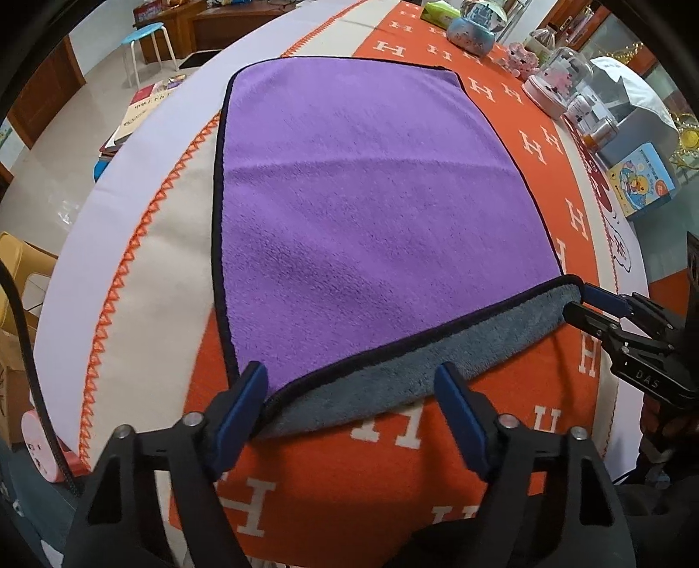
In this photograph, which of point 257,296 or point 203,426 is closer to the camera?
point 203,426

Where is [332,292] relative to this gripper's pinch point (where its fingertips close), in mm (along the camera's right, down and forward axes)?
(-8, -37, 21)

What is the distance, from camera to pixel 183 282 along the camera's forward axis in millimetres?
140

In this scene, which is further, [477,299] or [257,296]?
[477,299]

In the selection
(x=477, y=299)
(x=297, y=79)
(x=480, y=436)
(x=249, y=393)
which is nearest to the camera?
(x=480, y=436)

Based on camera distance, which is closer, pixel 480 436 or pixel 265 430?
pixel 480 436

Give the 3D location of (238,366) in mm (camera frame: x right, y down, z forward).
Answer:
(-58, 38, 131)

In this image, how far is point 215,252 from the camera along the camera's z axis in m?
0.14

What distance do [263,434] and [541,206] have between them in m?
0.32

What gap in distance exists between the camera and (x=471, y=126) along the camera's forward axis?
0.742 ft

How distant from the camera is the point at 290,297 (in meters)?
0.15

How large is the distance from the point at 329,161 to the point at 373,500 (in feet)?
0.74

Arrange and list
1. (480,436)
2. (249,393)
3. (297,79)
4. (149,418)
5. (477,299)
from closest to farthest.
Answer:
(480,436) → (249,393) → (149,418) → (477,299) → (297,79)

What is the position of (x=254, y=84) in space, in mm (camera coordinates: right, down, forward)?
(-88, -201, 184)

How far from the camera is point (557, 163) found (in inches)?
10.74

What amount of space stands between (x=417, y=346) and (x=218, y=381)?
0.11 m

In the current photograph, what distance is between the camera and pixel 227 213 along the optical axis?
150 millimetres

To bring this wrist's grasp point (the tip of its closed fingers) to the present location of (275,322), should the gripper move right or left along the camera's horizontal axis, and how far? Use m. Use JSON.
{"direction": "left", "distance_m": 0.039}

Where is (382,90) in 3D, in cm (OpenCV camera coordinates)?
(3.5, -20.8, 21.2)

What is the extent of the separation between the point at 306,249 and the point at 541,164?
0.33m

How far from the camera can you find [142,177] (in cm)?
14.9

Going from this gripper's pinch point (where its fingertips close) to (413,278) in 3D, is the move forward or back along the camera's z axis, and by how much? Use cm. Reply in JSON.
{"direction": "forward", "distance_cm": 3.4}

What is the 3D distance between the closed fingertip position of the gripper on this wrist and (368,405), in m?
0.02

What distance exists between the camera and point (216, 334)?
0.451ft

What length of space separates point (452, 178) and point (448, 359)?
0.15m

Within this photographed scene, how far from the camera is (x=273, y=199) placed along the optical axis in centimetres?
15.8

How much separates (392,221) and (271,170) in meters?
0.09
